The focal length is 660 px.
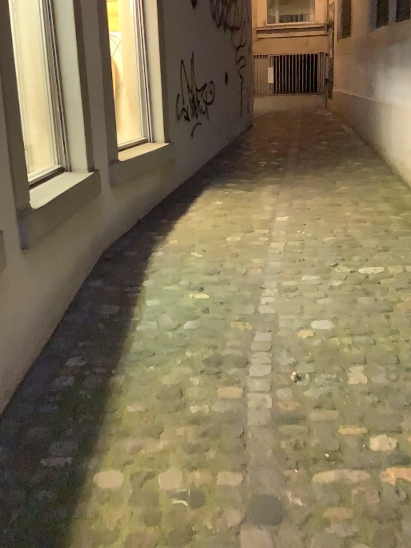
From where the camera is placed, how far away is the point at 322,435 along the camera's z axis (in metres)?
2.16

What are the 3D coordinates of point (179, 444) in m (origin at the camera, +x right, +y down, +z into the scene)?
(-0.08, 0.55, 2.16)

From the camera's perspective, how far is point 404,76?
15.5ft

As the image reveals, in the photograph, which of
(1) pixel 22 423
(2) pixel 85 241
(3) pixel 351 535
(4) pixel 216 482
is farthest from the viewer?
(2) pixel 85 241

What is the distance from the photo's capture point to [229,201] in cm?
478

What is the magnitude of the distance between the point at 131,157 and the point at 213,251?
1.04 m

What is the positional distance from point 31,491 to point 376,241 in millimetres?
2486

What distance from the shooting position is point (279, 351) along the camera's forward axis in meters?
2.69

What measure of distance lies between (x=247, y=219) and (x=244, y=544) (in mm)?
2779

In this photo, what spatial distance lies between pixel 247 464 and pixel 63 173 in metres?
1.96

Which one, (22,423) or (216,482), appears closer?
(216,482)

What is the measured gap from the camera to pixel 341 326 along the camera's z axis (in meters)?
2.84

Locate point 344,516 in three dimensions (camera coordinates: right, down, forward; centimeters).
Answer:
(38, 66, 183)

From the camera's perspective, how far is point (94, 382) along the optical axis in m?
2.53

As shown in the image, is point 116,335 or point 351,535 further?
point 116,335

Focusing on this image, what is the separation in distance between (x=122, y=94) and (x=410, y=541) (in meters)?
3.41

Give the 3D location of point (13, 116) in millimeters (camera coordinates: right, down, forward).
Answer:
(-703, -575, 2421)

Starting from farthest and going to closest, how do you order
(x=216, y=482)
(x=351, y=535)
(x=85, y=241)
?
1. (x=85, y=241)
2. (x=216, y=482)
3. (x=351, y=535)

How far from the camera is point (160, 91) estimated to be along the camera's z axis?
15.6ft

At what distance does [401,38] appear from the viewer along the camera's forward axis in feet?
15.8

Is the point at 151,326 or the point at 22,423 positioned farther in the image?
the point at 151,326

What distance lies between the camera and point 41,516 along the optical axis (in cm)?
188

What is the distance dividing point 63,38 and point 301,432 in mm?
2384
